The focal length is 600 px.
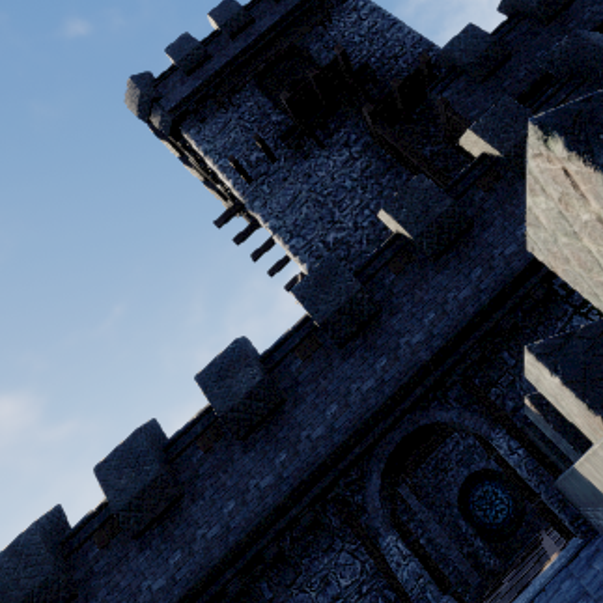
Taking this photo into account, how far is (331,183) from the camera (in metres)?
21.5

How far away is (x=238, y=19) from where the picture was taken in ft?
80.1

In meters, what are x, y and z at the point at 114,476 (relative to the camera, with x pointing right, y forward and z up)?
(-4.12, 14.67, -3.73)

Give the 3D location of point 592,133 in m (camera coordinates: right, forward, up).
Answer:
(1.12, 2.14, 0.64)

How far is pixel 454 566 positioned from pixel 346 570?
1804cm

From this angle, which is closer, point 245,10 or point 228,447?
point 228,447

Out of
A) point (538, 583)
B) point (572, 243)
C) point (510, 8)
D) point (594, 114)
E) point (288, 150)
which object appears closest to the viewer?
point (594, 114)

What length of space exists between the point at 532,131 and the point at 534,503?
41.9 ft

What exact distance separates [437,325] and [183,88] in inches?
659

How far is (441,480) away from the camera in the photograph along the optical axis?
3040 centimetres

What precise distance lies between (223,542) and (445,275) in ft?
24.6

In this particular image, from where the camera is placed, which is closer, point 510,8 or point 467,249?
point 467,249

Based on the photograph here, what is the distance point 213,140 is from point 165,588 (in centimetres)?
1589

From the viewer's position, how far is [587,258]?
110 inches

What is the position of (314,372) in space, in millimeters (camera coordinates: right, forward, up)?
(355, 14366, -1491)

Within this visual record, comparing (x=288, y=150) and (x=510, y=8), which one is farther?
(x=288, y=150)

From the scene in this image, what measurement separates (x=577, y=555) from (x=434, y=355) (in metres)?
4.40

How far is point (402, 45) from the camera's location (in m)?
22.3

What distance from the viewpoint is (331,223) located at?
829 inches

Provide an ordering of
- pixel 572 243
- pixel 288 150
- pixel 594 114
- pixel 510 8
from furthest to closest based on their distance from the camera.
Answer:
pixel 288 150 > pixel 510 8 > pixel 572 243 > pixel 594 114

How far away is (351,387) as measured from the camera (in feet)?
45.9

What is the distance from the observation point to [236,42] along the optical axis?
80.7 feet

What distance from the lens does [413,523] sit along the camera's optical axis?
99.5 ft
